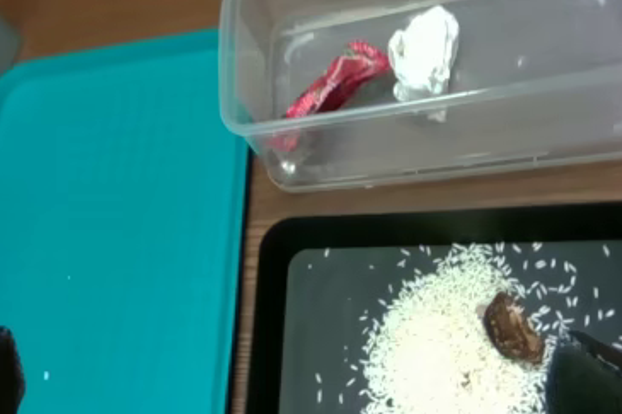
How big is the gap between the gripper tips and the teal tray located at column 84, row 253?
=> Approximately 41.4 cm
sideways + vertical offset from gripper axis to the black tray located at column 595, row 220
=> 20.2 cm right, then 11.4 cm down
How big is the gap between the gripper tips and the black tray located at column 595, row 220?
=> Approximately 33.1 cm
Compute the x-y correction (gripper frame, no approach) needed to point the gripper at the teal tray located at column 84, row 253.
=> 17.0 cm left, then 19.9 cm down
